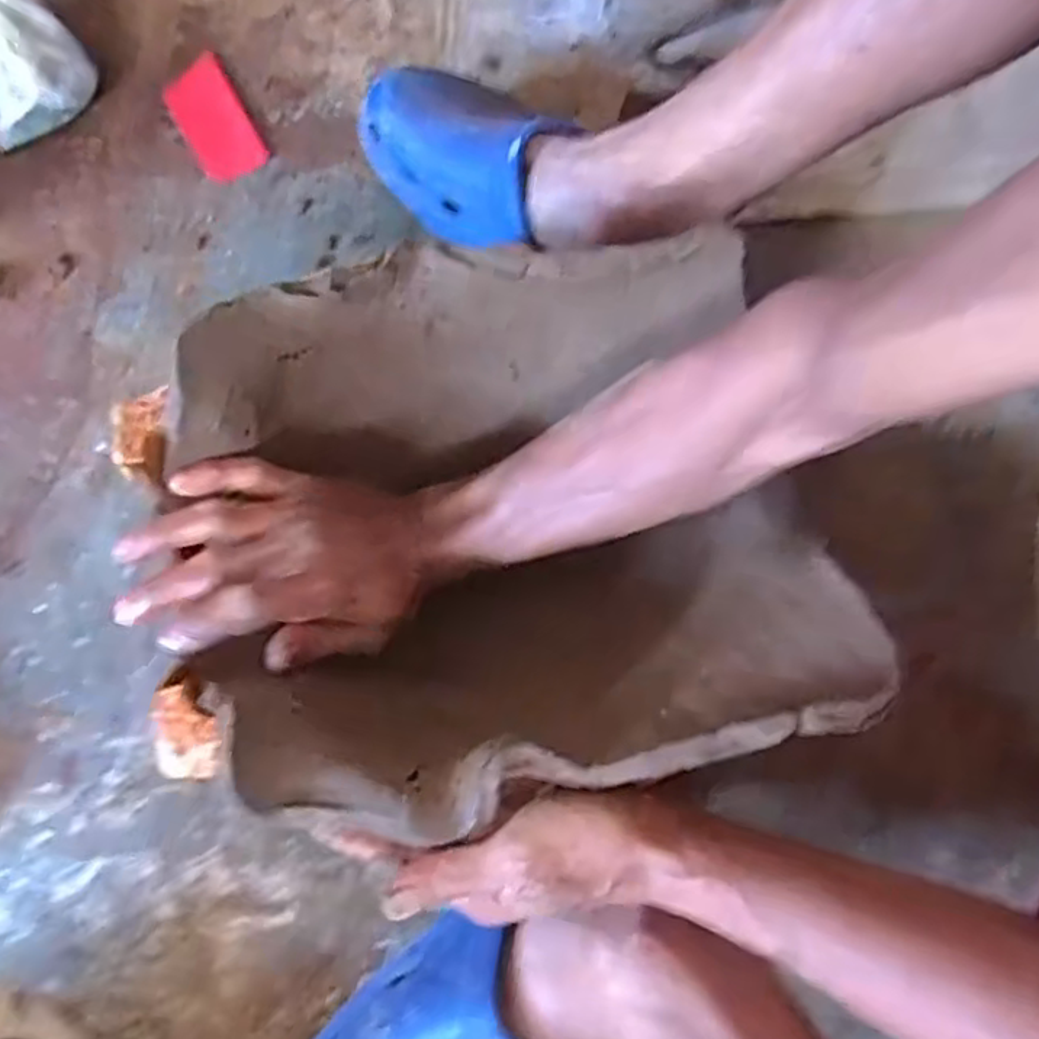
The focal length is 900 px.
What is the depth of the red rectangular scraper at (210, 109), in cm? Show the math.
Endpoints: (186, 68), (248, 175)
Real size: about 9.4 cm
Apparent size = sqrt((248 - 186)^2 + (175 - 68)^2) = 124 px
Depth = focal length * real size / apparent size = 900 * 9.4 / 124 = 68.2 cm
